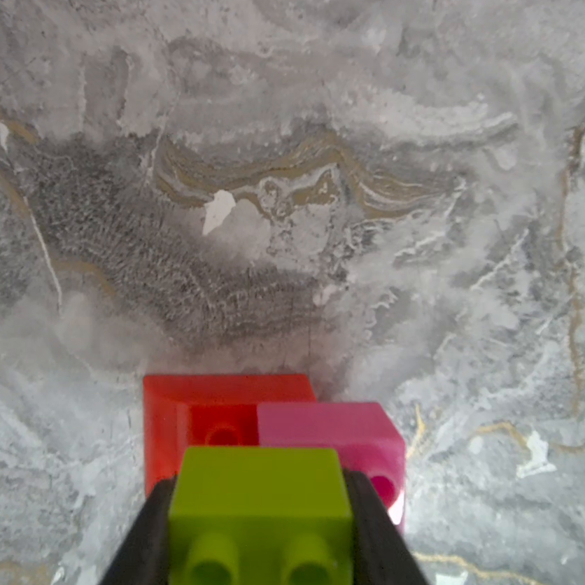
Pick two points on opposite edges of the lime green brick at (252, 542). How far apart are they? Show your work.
Physical span ≈ 2.8 cm
Opposite edges: (169, 542), (353, 542)
Span in pixels = 353 - 169 = 184 px
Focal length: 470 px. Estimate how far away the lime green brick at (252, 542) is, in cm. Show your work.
Distance = focal length · physical span / span in pixels = 470 · 2.8 / 184 = 7.2 cm
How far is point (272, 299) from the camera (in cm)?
13.4
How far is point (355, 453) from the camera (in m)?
0.10
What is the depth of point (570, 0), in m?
0.13
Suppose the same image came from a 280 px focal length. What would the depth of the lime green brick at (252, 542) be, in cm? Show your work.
Distance = focal length · physical span / span in pixels = 280 · 2.8 / 184 = 4.3 cm
